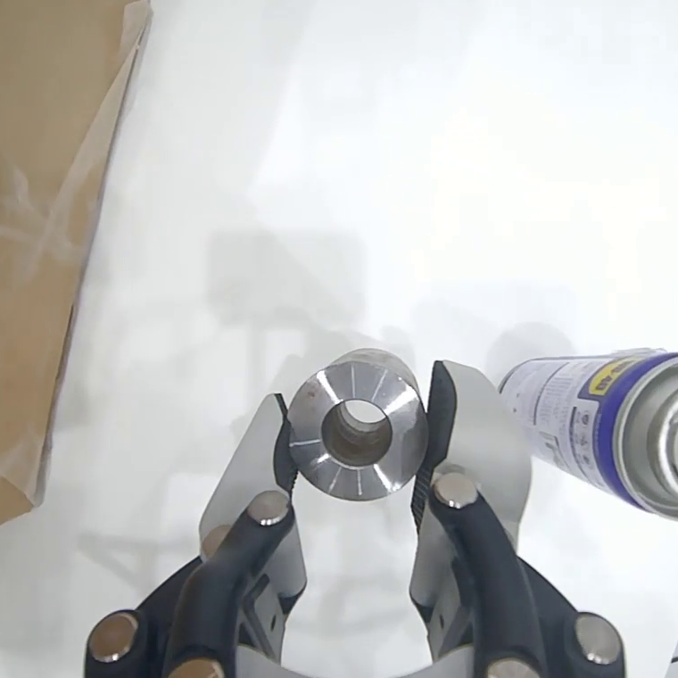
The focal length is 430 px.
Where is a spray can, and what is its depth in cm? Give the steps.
Location: (612, 432)
Opposite edges: (646, 512), (661, 350)
Span in pixels = √((661 - 646)² + (512 - 350)²) = 163 px
True span ≈ 4.3 cm
Distance = focal length × true span / span in pixels = 430 × 4.3 / 163 = 11.3 cm
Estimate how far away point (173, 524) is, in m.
0.204
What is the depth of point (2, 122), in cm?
12.9
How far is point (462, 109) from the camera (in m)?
0.186
